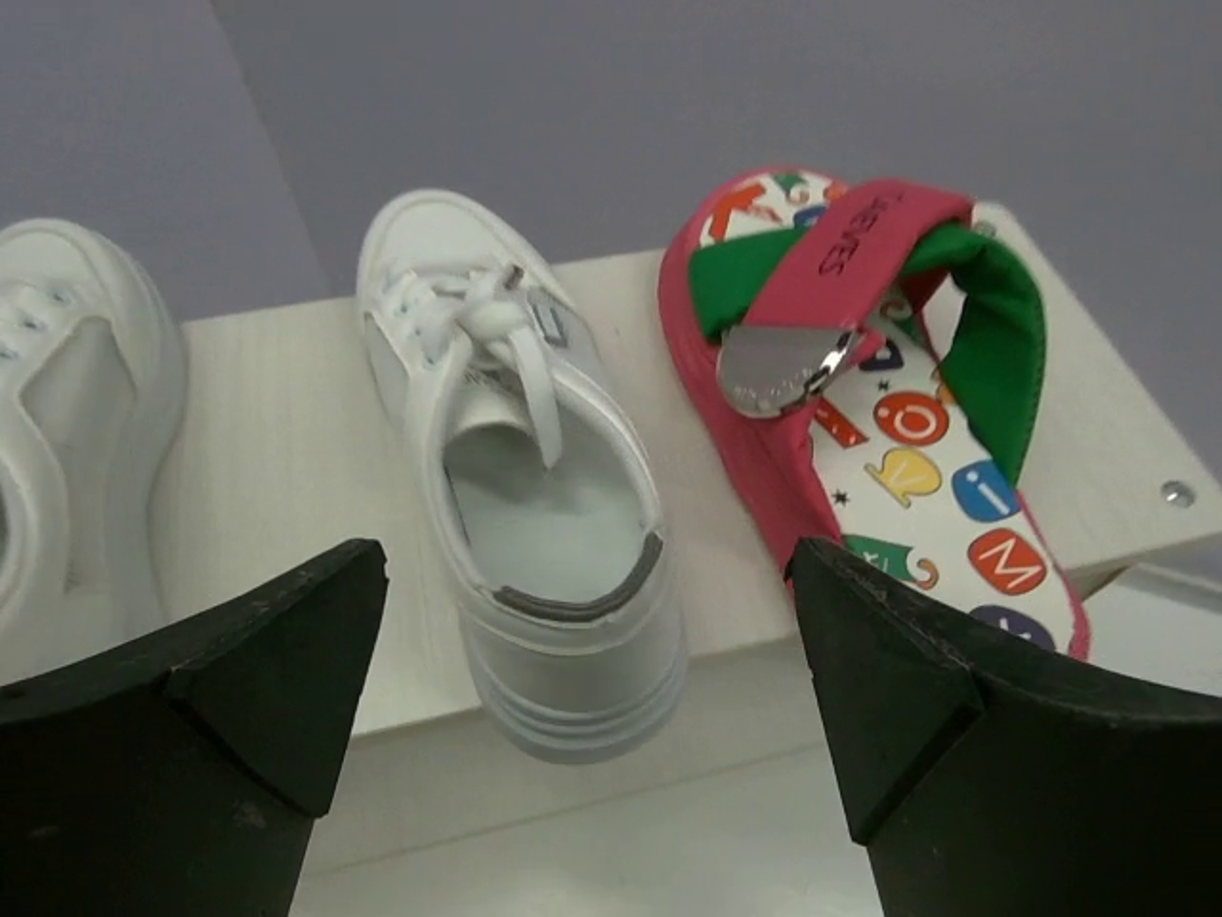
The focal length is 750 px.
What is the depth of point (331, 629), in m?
0.12
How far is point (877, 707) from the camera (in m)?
0.10
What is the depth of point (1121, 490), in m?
0.30
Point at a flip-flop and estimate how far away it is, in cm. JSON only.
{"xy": [881, 444], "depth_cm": 26.2}
